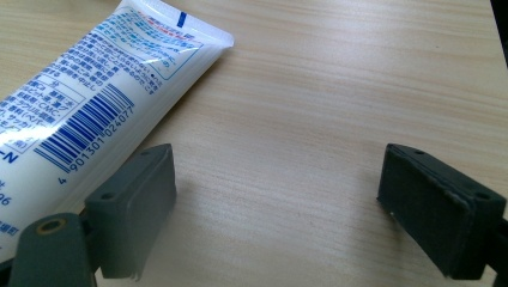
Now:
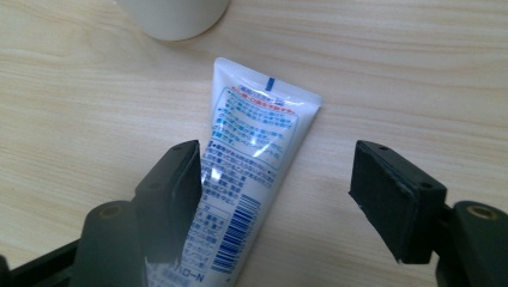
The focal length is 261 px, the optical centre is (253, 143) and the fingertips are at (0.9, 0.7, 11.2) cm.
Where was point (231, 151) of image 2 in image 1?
[110, 44]
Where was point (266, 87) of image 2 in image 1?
[178, 23]
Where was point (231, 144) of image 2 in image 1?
[112, 39]
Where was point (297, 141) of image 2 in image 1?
[198, 68]
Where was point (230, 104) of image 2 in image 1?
[128, 17]
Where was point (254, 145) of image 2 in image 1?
[142, 50]
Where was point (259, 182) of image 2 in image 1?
[136, 79]
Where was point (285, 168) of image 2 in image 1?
[180, 90]
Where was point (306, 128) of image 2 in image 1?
[211, 61]
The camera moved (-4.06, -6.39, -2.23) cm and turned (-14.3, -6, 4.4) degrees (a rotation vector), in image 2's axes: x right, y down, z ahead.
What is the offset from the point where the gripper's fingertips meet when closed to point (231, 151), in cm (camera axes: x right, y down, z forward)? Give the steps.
Match in image 1: (110, 44)
Lens distortion: small
Without the rotation = (110, 44) rotated by (14.3, 6, -4.4) degrees = (118, -20)
Shift in y = -20 − 151 = -171 px
Pixels from centre = -20 − 143 = -163 px
Depth = (focal length × move down − pixels from centre × move ahead) ÷ shift = (261 × (-6.39) − (-163) × (-2.23)) ÷ (-171) = (-1667.79 − 363.49) ÷ (-171) = -2031.28 ÷ (-171) = 11.9 cm
Right of the camera = (x − centre x) × depth ÷ focal length = (231 − 253) × 11.9 ÷ 261 = -1.0 cm
Down from the camera = (y − centre y) × depth ÷ focal length = (151 − 143) × 11.9 ÷ 261 = 0.4 cm
Offset = (right, down, depth) − fingertips = (-1.0, 0.4, 11.9) − (0.9, 0.7, 11.2) = (-1.9, -0.3, 0.7) cm
Between the fingers? maybe
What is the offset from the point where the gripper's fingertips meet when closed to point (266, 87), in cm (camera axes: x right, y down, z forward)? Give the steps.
Match in image 1: (178, 23)
Lens distortion: small
Without the rotation = (178, 23) rotated by (14.3, 6, -4.4) degrees = (185, -57)
Shift in y = -57 − 87 = -144 px
Pixels from centre = -57 − 143 = -200 px
Depth = (focal length × move down − pixels from centre × move ahead) ÷ shift = (261 × (-6.39) − (-200) × (-2.23)) ÷ (-144) = (-1667.79 − 446) ÷ (-144) = -2113.79 ÷ (-144) = 14.7 cm
Right of the camera = (x − centre x) × depth ÷ focal length = (266 − 253) × 14.7 ÷ 261 = 0.7 cm
Down from the camera = (y − centre y) × depth ÷ focal length = (87 − 143) × 14.7 ÷ 261 = -3.2 cm
Offset = (right, down, depth) − fingertips = (0.7, -3.2, 14.7) − (0.9, 0.7, 11.2) = (-0.2, -3.9, 3.5) cm
Between the fingers? no
